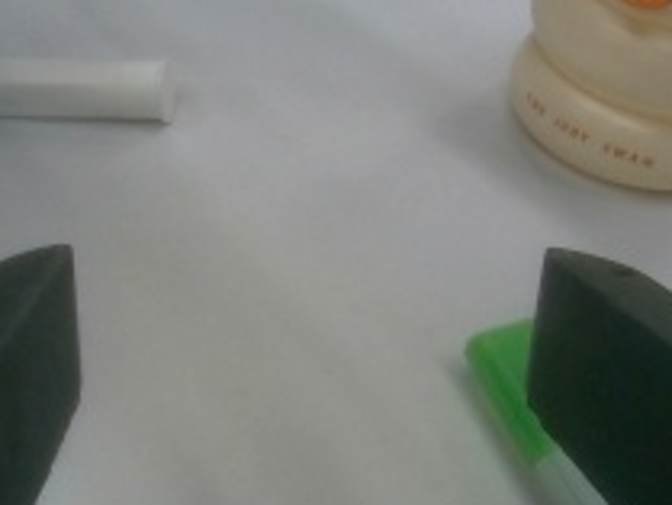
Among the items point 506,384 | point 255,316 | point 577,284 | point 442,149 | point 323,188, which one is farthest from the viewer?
point 442,149

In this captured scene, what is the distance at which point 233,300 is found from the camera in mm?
232

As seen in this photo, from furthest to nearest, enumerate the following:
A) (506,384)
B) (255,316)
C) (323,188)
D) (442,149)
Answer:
(442,149), (323,188), (255,316), (506,384)

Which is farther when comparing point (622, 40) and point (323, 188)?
point (323, 188)

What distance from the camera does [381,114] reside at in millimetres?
307

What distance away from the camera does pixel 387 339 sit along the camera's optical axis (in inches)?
8.94

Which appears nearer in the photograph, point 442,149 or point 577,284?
point 577,284

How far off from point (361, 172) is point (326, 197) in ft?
0.070

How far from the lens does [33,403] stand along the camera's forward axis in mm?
78

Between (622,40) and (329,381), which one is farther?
(622,40)

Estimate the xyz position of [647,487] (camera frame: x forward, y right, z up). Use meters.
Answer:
(0.084, 0.035, -0.026)

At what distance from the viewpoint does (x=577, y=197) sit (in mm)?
280

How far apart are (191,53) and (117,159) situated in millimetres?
81

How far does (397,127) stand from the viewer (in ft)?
0.989

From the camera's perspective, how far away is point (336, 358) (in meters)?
0.221

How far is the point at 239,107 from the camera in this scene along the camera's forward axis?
0.303 meters

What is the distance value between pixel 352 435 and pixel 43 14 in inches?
10.73

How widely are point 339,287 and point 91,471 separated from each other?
0.099m

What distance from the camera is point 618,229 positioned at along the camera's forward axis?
10.63 inches

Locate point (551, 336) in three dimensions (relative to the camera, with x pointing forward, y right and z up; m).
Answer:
(0.102, 0.029, -0.012)

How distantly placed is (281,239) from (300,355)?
0.050 metres

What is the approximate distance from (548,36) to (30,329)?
24.1cm

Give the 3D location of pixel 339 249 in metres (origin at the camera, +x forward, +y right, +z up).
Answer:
(0.251, 0.000, 0.001)
